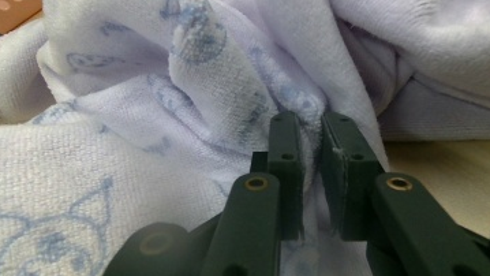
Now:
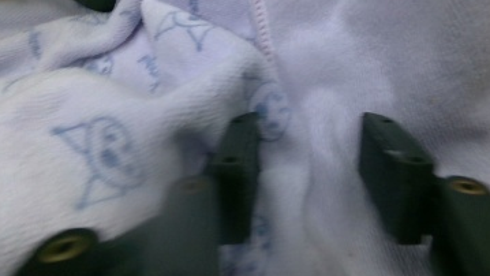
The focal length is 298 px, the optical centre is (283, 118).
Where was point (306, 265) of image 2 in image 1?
out of view
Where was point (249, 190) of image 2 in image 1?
on the gripper
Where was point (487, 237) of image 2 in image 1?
on the gripper
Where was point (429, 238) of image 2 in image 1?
on the gripper
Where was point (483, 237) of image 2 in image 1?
on the gripper
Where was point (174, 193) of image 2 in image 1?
on the gripper
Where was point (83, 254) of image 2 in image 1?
on the gripper
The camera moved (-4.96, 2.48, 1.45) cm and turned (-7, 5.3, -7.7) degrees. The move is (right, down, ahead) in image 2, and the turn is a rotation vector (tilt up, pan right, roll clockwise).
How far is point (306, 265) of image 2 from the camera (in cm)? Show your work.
Match in image 1: out of view, so can't triangulate
Depth: about 8.2 cm
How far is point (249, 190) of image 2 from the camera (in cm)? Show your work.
Match in image 1: it moves with the camera, so can't triangulate
Depth: about 7.4 cm
